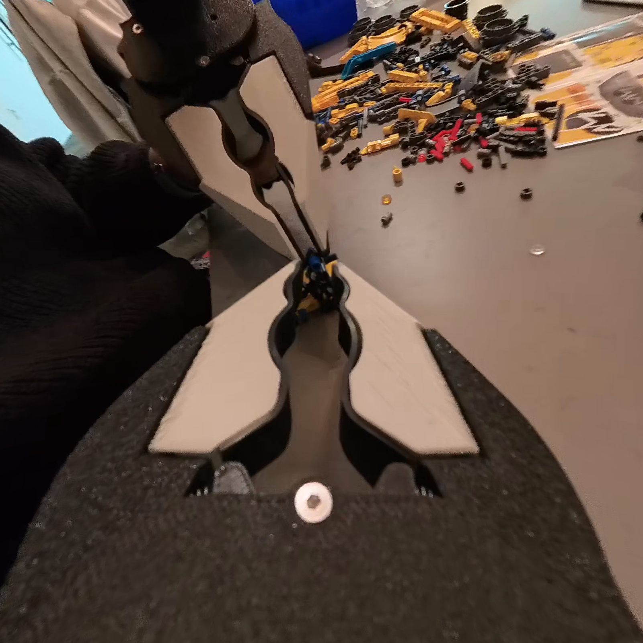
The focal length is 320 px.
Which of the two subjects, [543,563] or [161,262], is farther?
[161,262]

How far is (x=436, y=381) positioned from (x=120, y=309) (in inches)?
9.33

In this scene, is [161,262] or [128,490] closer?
[128,490]

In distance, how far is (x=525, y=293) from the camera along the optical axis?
18.3cm

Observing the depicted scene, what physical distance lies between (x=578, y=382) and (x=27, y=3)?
56.30 inches

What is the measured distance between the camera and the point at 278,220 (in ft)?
0.49

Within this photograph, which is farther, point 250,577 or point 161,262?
point 161,262

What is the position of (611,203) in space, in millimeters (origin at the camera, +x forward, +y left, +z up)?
(196, -181, 75)

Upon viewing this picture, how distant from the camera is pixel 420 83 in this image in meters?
0.34

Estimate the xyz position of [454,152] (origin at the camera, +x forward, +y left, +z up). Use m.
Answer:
(0.270, -0.116, 0.149)

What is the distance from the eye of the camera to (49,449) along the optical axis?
17.5 centimetres

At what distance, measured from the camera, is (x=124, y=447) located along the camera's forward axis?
6.6 centimetres

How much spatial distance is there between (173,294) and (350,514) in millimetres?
262

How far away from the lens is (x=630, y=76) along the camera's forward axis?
0.822 feet

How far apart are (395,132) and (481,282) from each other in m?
0.20

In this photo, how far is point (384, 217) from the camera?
9.71 inches

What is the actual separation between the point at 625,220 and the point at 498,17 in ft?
1.10

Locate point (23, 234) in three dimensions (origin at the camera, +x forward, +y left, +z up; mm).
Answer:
(221, 207, 62)

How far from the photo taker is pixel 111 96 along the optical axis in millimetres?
927

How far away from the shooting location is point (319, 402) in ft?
0.62

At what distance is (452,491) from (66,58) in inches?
53.61
